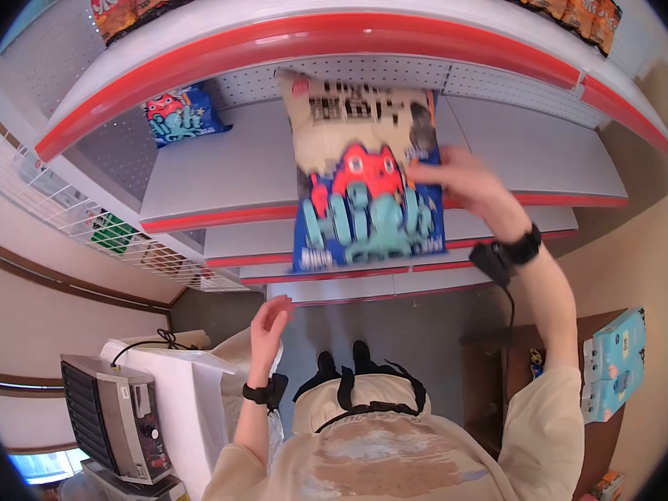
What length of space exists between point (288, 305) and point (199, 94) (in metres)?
0.45

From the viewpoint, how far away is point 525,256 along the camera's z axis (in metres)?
0.25

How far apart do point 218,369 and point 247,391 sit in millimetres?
261

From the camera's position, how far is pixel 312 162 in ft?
0.81

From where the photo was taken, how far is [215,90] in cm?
46.0

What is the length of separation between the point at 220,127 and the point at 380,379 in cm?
65.7

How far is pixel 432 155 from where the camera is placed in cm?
27.9

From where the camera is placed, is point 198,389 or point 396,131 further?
point 198,389

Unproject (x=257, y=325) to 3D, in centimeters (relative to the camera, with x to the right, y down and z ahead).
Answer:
(-13.7, 13.5, 43.8)

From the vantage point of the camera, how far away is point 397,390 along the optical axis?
498mm

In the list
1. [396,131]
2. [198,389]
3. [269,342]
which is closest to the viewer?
[396,131]

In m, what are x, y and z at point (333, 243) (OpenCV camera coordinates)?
(-0.001, -0.007, 0.267)

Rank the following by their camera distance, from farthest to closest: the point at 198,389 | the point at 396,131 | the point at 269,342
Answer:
the point at 198,389 > the point at 269,342 > the point at 396,131

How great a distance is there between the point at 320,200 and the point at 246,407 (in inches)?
15.67

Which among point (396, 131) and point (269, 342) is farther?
point (269, 342)

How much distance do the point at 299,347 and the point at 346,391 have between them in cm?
98.5

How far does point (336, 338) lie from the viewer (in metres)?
1.43

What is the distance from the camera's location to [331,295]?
1458 mm

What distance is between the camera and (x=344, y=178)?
0.24 metres

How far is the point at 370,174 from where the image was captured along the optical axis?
241mm

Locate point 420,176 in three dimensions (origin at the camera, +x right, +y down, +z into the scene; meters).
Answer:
(0.097, -0.083, 0.270)

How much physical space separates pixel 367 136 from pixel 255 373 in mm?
412
